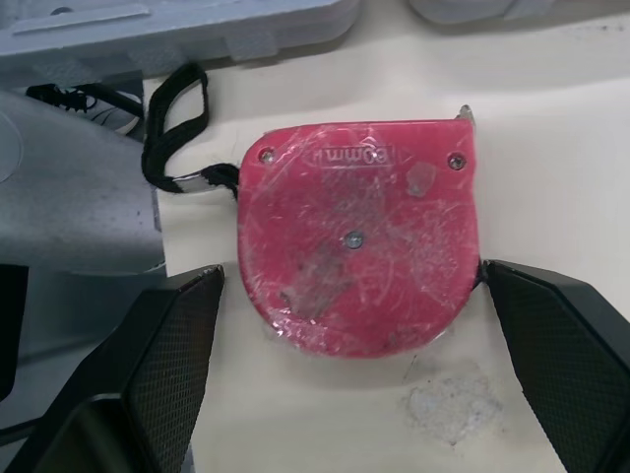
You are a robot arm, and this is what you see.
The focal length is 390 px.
Estimate the distance between the camera and the spot at pixel <239, 412>. Answer: 9.8 cm
What is the distance between the camera and the spot at pixel <382, 365>? Answer: 9.8 cm
I want to know how far the spot at pixel <229, 88> is from the camera. Answer: 11.0 cm
Distance of the spot at pixel <34, 215> from the lens? Answer: 20.2 cm
